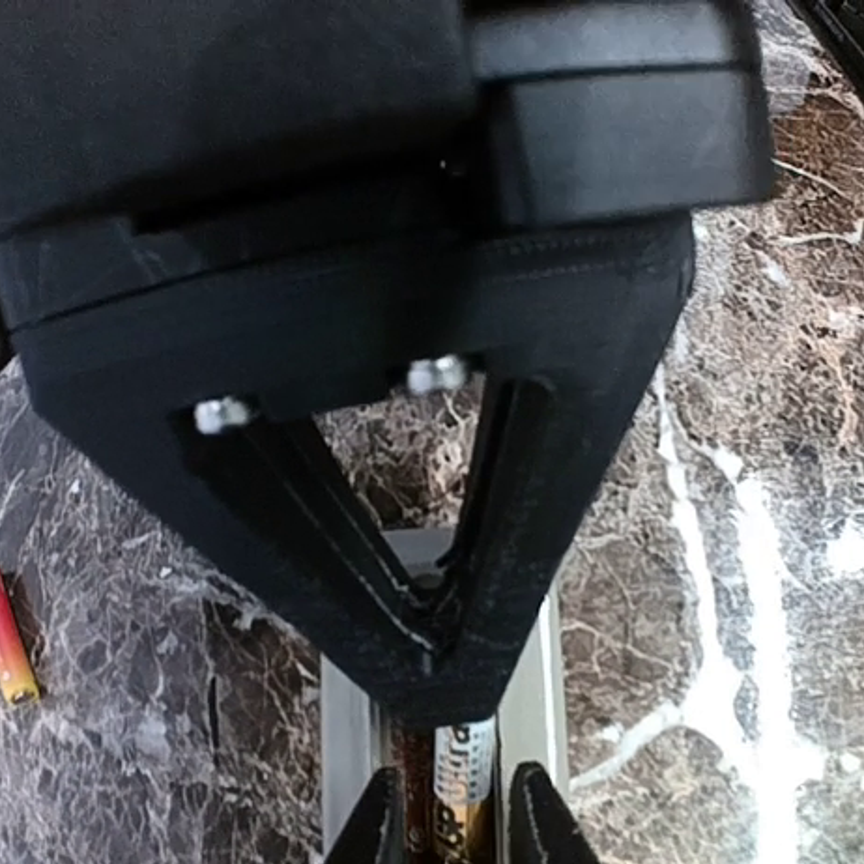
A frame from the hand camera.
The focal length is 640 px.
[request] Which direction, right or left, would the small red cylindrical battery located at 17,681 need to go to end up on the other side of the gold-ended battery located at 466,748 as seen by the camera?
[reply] Right
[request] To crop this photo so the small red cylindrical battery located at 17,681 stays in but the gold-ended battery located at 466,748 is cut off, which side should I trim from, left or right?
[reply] Right
